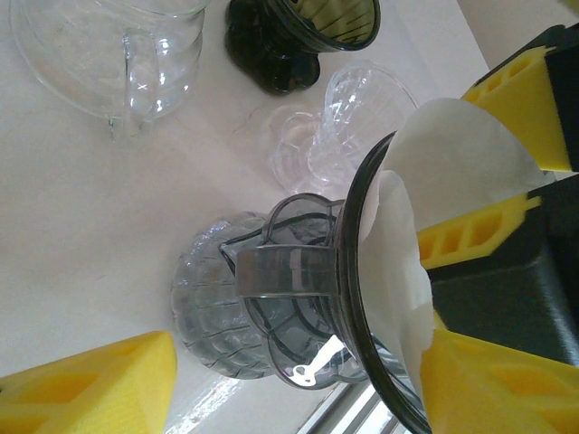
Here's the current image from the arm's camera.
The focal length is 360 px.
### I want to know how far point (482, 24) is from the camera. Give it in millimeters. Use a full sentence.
Relative to the camera, point (482, 24) sits at a depth of 579 mm.

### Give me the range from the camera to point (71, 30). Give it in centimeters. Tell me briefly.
The depth of point (71, 30) is 22.9 cm.

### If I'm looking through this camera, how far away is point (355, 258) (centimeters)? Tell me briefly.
Point (355, 258) is at a depth of 9.4 cm.

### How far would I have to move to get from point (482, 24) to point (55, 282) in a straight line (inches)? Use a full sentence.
Taking depth into account, point (482, 24) and point (55, 282) are 27.0 in apart.

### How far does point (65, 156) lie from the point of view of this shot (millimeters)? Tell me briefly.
The depth of point (65, 156) is 213 mm.

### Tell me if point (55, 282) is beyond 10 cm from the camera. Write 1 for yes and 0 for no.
1

